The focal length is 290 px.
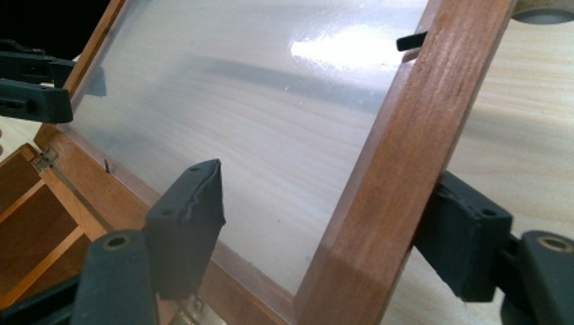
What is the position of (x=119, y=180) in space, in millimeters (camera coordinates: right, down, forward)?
(-85, 9, 149)

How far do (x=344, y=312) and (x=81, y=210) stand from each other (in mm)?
129

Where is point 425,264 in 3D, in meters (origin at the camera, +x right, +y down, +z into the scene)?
(0.062, 0.045, 0.130)

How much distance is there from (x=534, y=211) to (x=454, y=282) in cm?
9.0

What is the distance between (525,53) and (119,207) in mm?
247

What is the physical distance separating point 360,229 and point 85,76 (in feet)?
0.82

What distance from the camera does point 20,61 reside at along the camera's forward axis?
0.22 metres

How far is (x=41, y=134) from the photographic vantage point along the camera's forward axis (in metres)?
0.21

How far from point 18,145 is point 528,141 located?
46.6 centimetres

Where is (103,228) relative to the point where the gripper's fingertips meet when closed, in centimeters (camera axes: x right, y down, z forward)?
(-8.4, 1.8, 0.7)

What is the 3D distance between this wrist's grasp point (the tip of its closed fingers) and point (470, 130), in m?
0.11

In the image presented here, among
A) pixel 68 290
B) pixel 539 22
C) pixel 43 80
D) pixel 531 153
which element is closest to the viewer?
pixel 68 290

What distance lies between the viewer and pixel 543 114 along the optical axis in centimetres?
15.5

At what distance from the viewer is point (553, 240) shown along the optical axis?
0.204 feet

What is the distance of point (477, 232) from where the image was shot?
6.5 centimetres

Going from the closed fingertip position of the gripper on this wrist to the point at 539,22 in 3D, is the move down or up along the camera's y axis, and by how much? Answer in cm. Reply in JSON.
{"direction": "up", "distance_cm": 10.3}

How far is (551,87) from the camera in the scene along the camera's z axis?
16.3cm

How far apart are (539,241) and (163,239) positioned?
0.266ft

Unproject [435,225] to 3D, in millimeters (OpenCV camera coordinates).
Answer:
(39, 16, 77)

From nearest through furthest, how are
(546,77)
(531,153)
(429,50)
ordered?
(429,50) → (531,153) → (546,77)

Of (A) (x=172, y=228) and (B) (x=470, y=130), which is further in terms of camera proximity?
(B) (x=470, y=130)

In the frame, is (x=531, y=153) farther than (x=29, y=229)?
No

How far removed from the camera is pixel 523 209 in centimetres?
13.1

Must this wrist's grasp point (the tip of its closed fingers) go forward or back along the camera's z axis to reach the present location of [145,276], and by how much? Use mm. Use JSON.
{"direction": "back", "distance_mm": 59}

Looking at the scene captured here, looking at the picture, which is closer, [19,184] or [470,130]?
[470,130]

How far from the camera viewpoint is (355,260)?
3.06 inches

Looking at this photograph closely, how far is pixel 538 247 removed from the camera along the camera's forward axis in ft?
0.20
